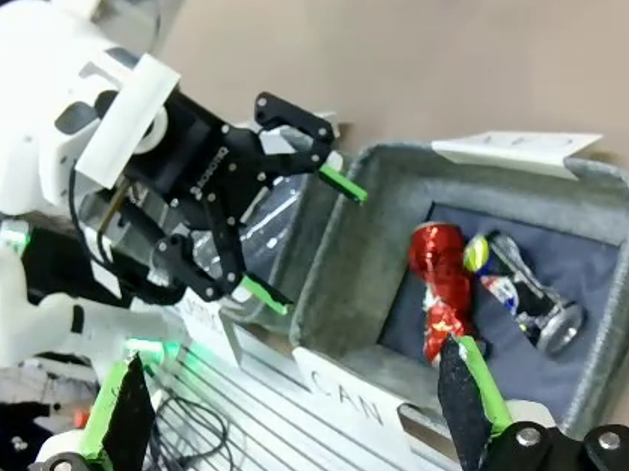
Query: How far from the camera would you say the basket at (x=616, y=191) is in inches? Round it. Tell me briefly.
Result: Somewhere near 15 inches.
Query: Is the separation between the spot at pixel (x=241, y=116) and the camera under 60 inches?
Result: yes
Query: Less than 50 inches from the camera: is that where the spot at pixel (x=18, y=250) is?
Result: no
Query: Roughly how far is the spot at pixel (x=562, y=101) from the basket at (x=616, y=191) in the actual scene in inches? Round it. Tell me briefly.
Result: Estimated: 6 inches.
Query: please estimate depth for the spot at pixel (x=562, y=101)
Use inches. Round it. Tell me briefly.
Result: Somewhere near 20 inches.
